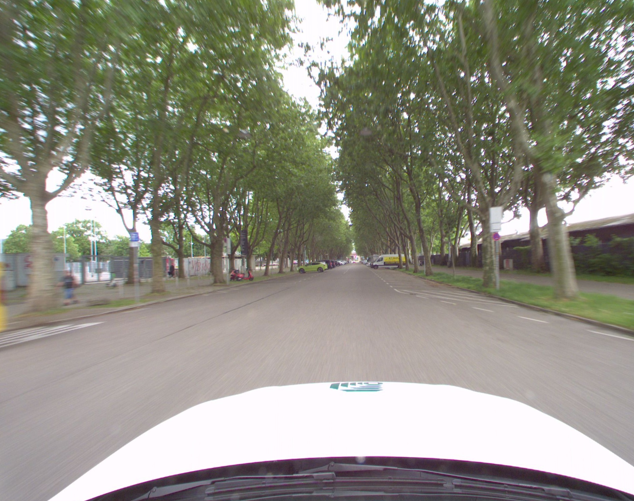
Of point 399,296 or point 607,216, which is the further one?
point 607,216

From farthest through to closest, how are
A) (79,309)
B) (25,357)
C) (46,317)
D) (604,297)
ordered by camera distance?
(79,309) → (46,317) → (604,297) → (25,357)

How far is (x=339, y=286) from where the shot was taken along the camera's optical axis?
67.4 feet

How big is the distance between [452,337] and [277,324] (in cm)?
414

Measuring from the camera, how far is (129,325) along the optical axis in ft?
31.3

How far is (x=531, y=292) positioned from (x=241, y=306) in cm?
1135

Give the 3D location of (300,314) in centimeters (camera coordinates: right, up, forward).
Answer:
(-41, -184, 960)

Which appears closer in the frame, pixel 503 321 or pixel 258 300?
pixel 503 321

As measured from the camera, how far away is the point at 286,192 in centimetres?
3756

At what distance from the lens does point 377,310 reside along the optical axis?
32.3ft

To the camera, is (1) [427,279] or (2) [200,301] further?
(1) [427,279]

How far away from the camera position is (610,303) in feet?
28.6

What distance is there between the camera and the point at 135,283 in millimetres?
27675

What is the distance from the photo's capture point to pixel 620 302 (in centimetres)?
875

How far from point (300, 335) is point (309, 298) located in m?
7.08

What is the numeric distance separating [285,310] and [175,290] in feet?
50.7

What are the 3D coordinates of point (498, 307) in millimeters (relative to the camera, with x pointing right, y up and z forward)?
(6173, -1894, 10375)

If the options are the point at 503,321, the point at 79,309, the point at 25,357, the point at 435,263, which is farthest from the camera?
the point at 435,263

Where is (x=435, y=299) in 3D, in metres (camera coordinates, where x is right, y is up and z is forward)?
(4.84, -1.97, 12.72)

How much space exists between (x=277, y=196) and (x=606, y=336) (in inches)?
1150

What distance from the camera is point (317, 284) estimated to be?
22.8 m

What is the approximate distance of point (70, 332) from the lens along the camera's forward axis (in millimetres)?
9215

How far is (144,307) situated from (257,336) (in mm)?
9917
